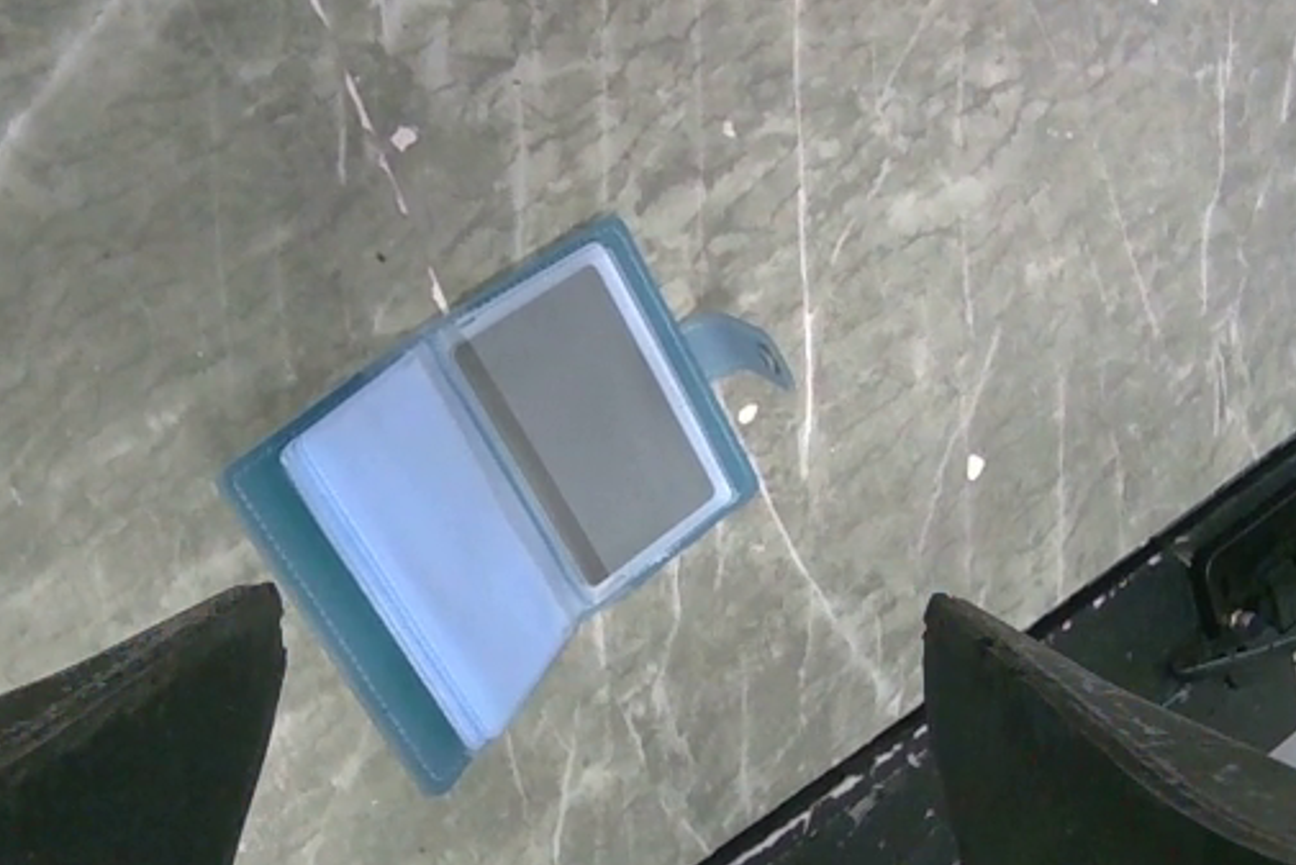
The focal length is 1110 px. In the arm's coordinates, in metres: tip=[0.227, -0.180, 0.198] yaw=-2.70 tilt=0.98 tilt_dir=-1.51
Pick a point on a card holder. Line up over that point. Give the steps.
Card holder: at (491, 483)
Where the gripper would land: (345, 550)
Gap right in the picture ~ 0.048 m
Gap up in the picture ~ 0.016 m
Picture right, in the arm's axes = (cos(yaw), sin(yaw)) = (cos(-2.70), sin(-2.70)) = (-0.904, -0.427)
Picture up, in the arm's axes = (-sin(yaw), cos(yaw)) = (0.427, -0.904)
Move = gap right * picture right + gap up * picture up = 0.048 * (-0.904, -0.427) + 0.016 * (0.427, -0.904) = (-0.037, -0.035) m
Target = tip + move = (0.227, -0.180) + (-0.037, -0.035) = (0.190, -0.215) m
Distance to move = sqrt((-0.037)**2 + (-0.035)**2) = 0.051 m
Lined up already (within 0.02 m)? 0.051 >= 0.02, so no
